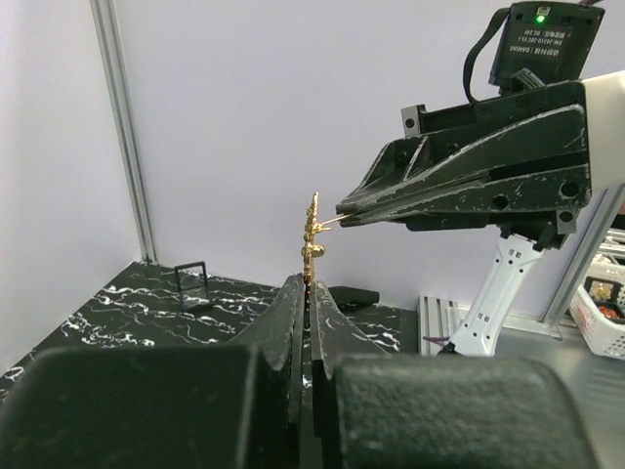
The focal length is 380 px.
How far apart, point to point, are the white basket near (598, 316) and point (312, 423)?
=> 904 mm.
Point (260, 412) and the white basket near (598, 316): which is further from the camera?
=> The white basket near (598, 316).
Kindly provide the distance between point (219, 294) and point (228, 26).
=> 574 mm.
